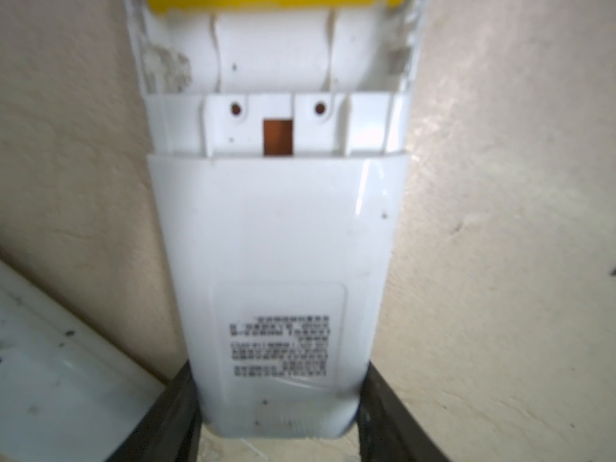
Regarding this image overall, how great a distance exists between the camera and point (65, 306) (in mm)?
67

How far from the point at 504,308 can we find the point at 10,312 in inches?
5.45

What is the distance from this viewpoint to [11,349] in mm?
58

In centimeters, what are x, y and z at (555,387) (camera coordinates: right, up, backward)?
(8.6, -5.1, -10.5)

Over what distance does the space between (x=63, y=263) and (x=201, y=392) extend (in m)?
0.049

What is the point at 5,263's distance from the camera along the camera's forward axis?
6.0cm

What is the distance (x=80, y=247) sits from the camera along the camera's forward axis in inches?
2.35

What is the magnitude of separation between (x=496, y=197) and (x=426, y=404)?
0.075m

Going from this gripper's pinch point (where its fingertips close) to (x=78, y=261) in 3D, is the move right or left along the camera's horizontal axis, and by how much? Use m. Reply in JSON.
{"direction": "left", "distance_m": 0.048}

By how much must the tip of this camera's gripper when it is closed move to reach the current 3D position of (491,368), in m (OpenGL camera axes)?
(0.074, 0.005, -0.003)

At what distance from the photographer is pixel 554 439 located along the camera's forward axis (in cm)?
12.0

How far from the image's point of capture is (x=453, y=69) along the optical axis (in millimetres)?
55

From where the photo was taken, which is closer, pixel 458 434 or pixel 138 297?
pixel 138 297

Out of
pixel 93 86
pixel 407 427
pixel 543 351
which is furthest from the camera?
pixel 543 351

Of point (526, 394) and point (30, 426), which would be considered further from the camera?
point (526, 394)

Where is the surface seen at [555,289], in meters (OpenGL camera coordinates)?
(0.070, -0.016, -0.084)

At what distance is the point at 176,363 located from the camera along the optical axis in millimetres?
81

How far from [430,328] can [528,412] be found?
6.2 cm

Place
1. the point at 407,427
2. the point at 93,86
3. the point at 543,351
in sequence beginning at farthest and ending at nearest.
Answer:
1. the point at 543,351
2. the point at 407,427
3. the point at 93,86

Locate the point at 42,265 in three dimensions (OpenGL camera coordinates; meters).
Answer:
(-0.071, -0.009, -0.061)

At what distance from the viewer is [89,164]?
52 mm

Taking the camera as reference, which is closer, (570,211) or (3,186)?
(3,186)

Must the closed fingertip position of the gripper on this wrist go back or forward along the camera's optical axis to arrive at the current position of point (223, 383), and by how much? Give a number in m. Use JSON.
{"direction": "back", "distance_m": 0.027}

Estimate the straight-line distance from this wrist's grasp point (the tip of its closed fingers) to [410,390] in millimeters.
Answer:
49

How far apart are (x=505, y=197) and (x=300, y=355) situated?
6.2 cm

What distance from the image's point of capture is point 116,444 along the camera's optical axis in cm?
7.5

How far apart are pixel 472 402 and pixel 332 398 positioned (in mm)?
62
